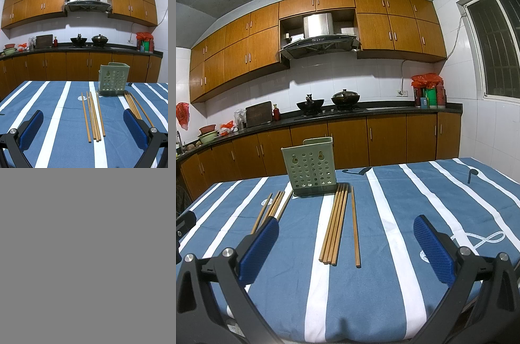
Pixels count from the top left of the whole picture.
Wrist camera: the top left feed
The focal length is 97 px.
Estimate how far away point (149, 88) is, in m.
0.52
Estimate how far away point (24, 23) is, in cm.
166.7
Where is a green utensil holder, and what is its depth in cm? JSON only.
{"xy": [112, 79], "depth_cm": 41.6}
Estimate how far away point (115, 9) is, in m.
1.38
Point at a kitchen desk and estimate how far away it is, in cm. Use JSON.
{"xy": [58, 121], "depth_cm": 28.9}
